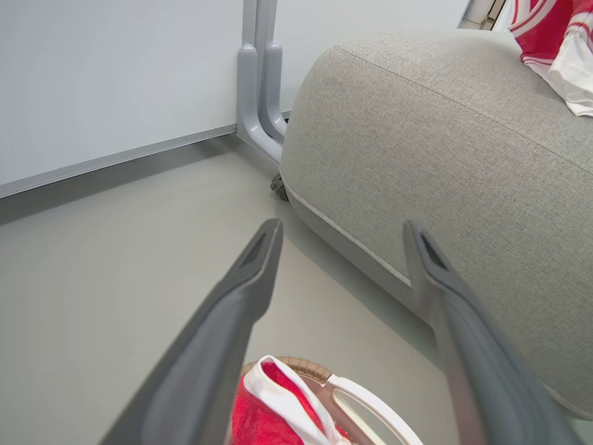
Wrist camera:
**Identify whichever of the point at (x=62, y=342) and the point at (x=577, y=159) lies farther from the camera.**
The point at (x=62, y=342)

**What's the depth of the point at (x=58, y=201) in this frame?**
52.8 centimeters

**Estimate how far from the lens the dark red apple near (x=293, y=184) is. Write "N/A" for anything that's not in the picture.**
N/A

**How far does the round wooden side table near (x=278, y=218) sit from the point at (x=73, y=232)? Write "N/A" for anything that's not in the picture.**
N/A

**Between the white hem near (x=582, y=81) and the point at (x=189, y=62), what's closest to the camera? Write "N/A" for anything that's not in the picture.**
The white hem near (x=582, y=81)

